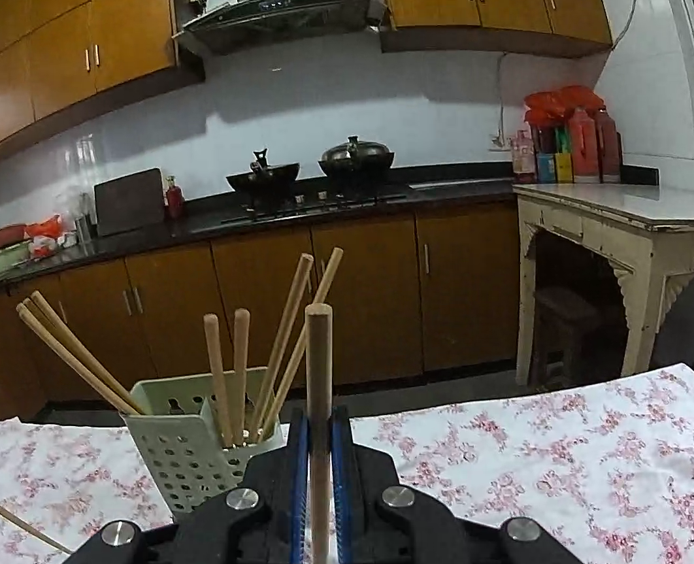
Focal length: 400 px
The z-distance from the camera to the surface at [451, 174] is 1.9 metres.
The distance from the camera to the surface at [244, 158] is 1.9 metres.
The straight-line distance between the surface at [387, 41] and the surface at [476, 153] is 0.7 metres.
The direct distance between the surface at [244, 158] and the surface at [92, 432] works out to 1.7 metres.
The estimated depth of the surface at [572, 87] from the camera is 1.7 metres.
